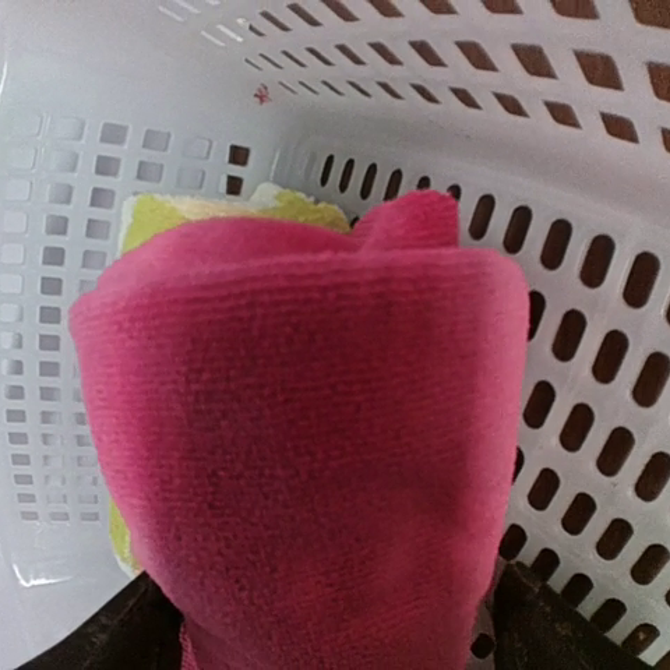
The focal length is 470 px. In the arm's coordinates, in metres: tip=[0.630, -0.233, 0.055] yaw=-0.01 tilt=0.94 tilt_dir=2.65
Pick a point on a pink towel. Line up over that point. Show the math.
Pink towel: pixel (300, 387)
Going straight down, the gripper lands at: (337, 592)
Gap right in the picture ≈ 0.019 m, ignoring height (the point only appears left of the landing spot because of the viewpoint)
Gap up in the picture ≈ 0.049 m
Picture right, in the arm's axes = (cos(yaw), sin(yaw)) = (cos(-0.01), sin(-0.01)) = (1.000, -0.010)
Picture up, in the arm's axes = (-sin(yaw), cos(yaw)) = (0.010, 1.000)
Move = gap right · picture right + gap up · picture up = 0.019 · (1.000, -0.010) + 0.049 · (0.010, 1.000) = (0.019, 0.049) m
Goal = tip + move = (0.630, -0.233) + (0.019, 0.049) = (0.649, -0.184) m
Length of the move = √(0.019² + 0.049²) = 0.053 m
Lined up before moving (within 0.02 m)? 0.053 ≥ 0.02, so no
